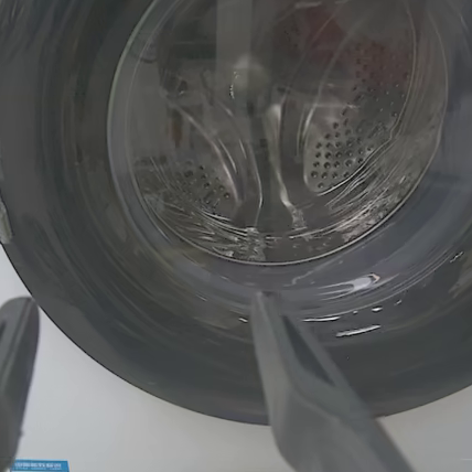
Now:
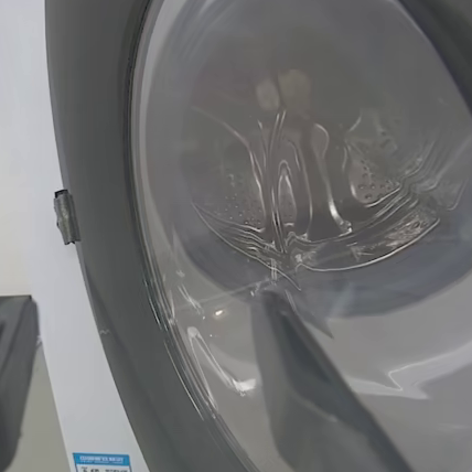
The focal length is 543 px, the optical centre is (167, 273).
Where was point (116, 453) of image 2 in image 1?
[53, 459]
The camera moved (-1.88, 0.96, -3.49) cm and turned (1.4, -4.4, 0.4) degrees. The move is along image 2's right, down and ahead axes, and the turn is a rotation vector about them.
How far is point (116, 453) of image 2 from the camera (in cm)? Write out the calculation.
Same point in image 1: (53, 459)
Lens distortion: small
Without the rotation = (53, 459) rotated by (-1.4, 4.4, -0.4) degrees = (96, 472)
Disparity in x = 96 - 116 = -20 px
Pixels from centre = 96 - 167 = -71 px
Depth = (focal length * move right - pixels from centre * move ahead) / disparity = (543 * (-1.88) - (-71) * (-3.49)) / (-20) = (-1020.84 - 247.79) / (-20) = -1268.63 / (-20) = 63.4 cm
